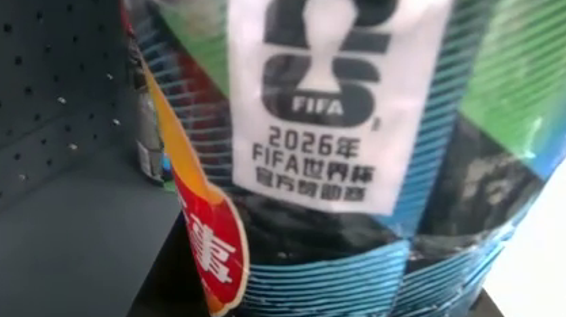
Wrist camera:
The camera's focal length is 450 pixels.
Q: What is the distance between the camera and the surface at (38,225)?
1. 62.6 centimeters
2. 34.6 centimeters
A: 2.
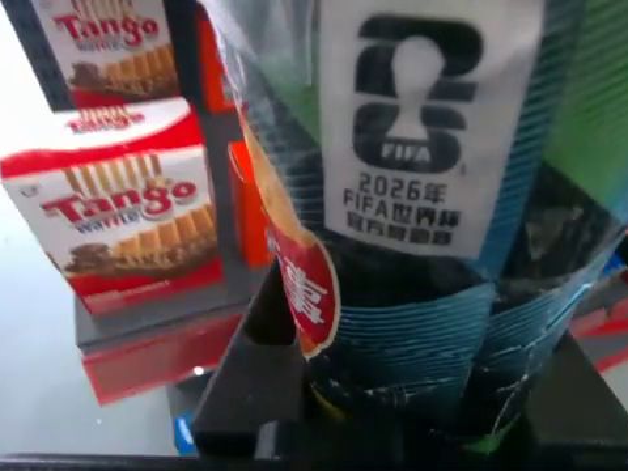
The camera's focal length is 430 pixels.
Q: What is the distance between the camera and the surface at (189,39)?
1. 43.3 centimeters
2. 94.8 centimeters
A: 1.
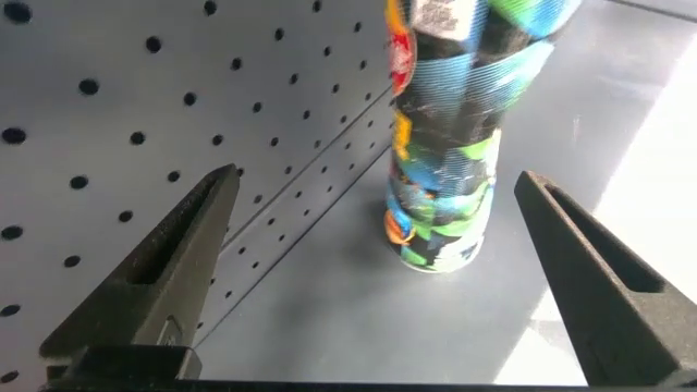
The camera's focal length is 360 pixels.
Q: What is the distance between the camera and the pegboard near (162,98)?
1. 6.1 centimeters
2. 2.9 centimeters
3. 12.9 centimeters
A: 3.
